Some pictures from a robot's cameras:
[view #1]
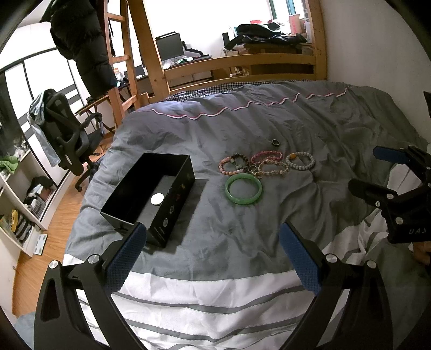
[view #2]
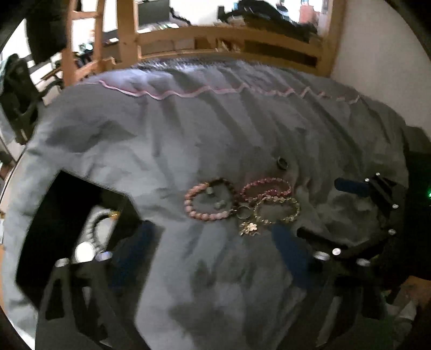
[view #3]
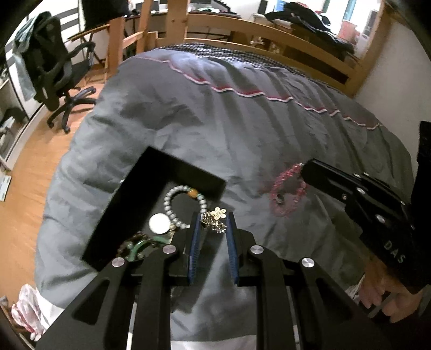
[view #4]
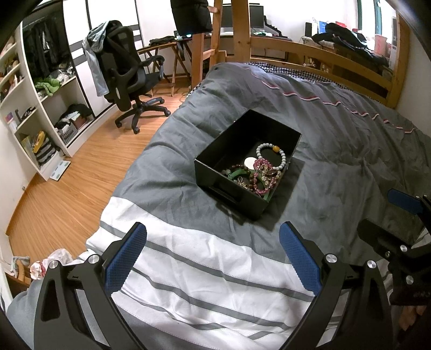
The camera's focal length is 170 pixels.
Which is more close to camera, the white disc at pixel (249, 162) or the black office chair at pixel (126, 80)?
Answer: the white disc
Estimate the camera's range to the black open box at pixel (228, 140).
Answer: 28.8 cm
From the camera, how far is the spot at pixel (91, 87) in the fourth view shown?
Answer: 135.0 cm
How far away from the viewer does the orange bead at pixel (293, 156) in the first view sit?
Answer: 35.6 cm
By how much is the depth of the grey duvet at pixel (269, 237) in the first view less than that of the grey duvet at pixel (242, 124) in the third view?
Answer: 8.6 cm
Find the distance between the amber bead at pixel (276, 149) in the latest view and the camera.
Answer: 32.4 cm
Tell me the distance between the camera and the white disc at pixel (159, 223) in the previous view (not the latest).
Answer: 22.4 cm
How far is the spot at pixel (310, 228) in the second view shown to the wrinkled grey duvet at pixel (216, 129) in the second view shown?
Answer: 21.1 cm
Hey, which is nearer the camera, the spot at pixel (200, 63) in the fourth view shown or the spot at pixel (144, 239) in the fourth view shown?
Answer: the spot at pixel (144, 239) in the fourth view shown
